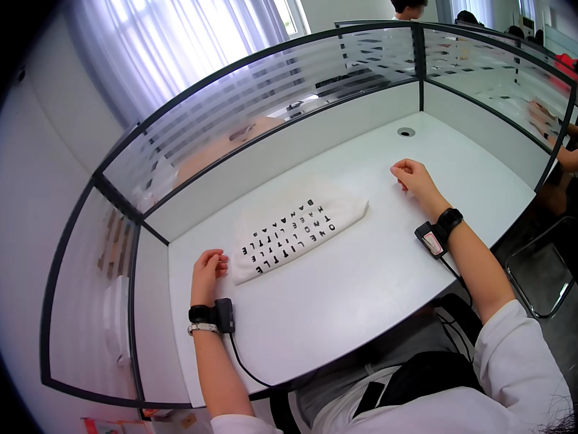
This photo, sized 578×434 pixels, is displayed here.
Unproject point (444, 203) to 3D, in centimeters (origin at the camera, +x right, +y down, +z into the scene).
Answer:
(28.2, -2.9, 33.6)

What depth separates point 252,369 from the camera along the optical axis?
34.8 centimetres

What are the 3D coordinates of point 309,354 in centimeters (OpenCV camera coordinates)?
(3.0, 23.9, 33.5)

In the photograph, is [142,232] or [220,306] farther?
[142,232]

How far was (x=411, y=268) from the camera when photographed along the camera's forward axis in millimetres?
350

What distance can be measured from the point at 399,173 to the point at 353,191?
0.124 m

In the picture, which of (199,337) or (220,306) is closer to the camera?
(199,337)

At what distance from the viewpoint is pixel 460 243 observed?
293mm

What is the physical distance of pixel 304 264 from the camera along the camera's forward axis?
42.7 cm

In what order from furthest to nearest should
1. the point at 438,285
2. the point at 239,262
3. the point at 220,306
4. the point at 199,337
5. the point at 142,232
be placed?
1. the point at 142,232
2. the point at 239,262
3. the point at 220,306
4. the point at 199,337
5. the point at 438,285

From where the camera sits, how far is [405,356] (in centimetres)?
35.3

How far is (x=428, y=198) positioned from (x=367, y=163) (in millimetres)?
241

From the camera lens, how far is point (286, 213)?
53.9 centimetres

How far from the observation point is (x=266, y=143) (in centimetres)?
76.9

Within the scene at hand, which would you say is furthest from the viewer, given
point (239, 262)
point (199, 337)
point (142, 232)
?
point (142, 232)

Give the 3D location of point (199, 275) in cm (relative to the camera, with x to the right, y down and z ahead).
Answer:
(-19.5, 12.1, 43.8)

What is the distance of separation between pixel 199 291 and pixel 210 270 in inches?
2.18

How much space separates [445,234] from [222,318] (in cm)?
45.2

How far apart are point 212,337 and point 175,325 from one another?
179 mm

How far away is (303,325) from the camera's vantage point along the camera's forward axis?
0.363 meters

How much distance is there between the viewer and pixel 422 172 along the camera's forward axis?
1.264ft

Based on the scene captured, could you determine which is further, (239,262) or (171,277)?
(171,277)

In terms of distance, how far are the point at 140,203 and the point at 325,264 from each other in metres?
0.559
